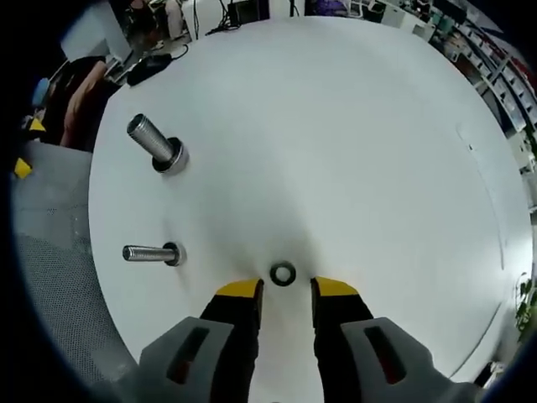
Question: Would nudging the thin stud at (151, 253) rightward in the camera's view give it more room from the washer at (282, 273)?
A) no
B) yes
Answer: A

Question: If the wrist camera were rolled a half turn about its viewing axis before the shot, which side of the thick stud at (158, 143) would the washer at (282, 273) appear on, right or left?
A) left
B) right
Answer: A

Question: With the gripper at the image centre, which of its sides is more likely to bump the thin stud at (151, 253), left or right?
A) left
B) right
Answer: A

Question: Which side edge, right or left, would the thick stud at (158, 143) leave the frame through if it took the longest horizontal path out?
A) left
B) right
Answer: B

